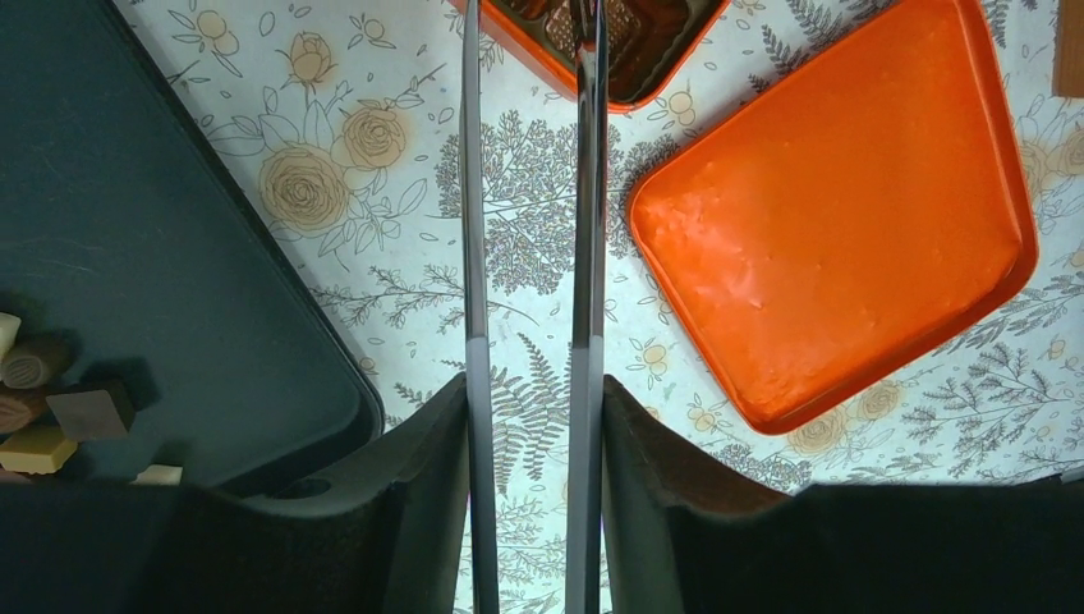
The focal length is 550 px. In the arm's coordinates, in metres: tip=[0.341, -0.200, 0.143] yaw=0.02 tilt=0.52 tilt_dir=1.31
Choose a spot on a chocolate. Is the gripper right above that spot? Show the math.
Chocolate: pixel (92, 406)
Where the gripper would land: (498, 251)
Offset right in the image ≈ -0.196 m
Offset up in the image ≈ -0.065 m
Image right, in the arm's axes = (cos(yaw), sin(yaw)) = (cos(0.02), sin(0.02)) = (1.000, 0.020)
Image up, in the arm's axes = (-sin(yaw), cos(yaw)) = (-0.020, 1.000)
Move = offset right × image right + offset up × image up = -0.196 × (1.000, 0.020) + (-0.065) × (-0.020, 1.000) = (-0.195, -0.069) m
Target = tip + move = (0.341, -0.200) + (-0.195, -0.069) = (0.146, -0.269) m
Distance to move = √((-0.195)² + (-0.069)²) = 0.207 m
Lined up (within 0.02 m)? 0.207 ≥ 0.02, so no
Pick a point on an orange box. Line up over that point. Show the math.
Orange box: pixel (834, 227)
Where the gripper would land: (498, 251)
Offset right in the image ≈ 0.175 m
Offset up in the image ≈ 0.009 m
Image right, in the arm's axes = (cos(yaw), sin(yaw)) = (cos(0.02), sin(0.02)) = (1.000, 0.020)
Image up, in the arm's axes = (-sin(yaw), cos(yaw)) = (-0.020, 1.000)
Move = offset right × image right + offset up × image up = 0.175 × (1.000, 0.020) + 0.009 × (-0.020, 1.000) = (0.175, 0.012) m
Target = tip + move = (0.341, -0.200) + (0.175, 0.012) = (0.516, -0.188) m
Distance to move = √(0.175² + 0.012²) = 0.175 m
Lined up already (within 0.02 m)? 0.175 ≥ 0.02, so no
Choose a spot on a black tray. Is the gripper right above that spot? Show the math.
Black tray: pixel (145, 265)
Where the gripper would land: (498, 251)
Offset right in the image ≈ -0.165 m
Offset up in the image ≈ -0.002 m
Image right, in the arm's axes = (cos(yaw), sin(yaw)) = (cos(0.02), sin(0.02)) = (1.000, 0.020)
Image up, in the arm's axes = (-sin(yaw), cos(yaw)) = (-0.020, 1.000)
Move = offset right × image right + offset up × image up = -0.165 × (1.000, 0.020) + (-0.002) × (-0.020, 1.000) = (-0.165, -0.005) m
Target = tip + move = (0.341, -0.200) + (-0.165, -0.005) = (0.176, -0.205) m
Distance to move = √((-0.165)² + (-0.005)²) = 0.165 m
Lined up (within 0.02 m)? 0.165 ≥ 0.02, so no
